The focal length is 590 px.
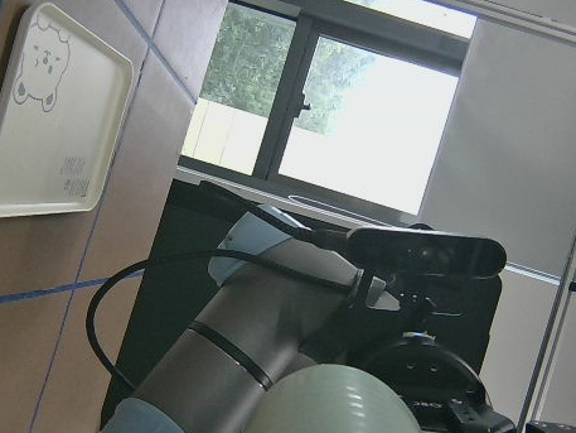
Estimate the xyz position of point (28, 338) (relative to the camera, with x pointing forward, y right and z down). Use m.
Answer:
(0.793, -0.351, 0.165)

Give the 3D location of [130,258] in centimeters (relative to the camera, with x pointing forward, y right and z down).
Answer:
(117.6, -31.5, 8.3)

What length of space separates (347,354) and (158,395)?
4.97 inches

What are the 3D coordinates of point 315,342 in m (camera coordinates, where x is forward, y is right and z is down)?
(0.408, 0.019, 0.088)

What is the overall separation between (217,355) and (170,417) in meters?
0.05

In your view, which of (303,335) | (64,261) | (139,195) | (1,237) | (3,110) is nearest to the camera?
(303,335)

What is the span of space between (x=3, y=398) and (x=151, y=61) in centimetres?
54.7

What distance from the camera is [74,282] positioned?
0.90 meters

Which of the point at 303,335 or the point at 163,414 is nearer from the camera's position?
the point at 163,414

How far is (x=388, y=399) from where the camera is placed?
18.5 centimetres

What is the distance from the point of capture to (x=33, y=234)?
0.72 meters

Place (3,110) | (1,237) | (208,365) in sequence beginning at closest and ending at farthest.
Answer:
(208,365) < (3,110) < (1,237)

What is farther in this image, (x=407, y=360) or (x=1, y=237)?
(x=1, y=237)

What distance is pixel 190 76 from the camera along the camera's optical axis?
3.998 ft

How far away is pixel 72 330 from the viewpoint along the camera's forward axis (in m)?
0.95

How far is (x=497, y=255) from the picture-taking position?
0.38 metres

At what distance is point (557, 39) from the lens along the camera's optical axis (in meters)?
1.33

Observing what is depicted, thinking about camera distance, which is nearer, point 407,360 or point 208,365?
point 407,360

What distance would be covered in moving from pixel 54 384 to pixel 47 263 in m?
0.27

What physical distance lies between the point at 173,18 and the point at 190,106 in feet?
1.01

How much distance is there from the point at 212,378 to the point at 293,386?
196 mm

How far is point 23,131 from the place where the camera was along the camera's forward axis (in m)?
0.62

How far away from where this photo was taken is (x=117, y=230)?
1.04 metres
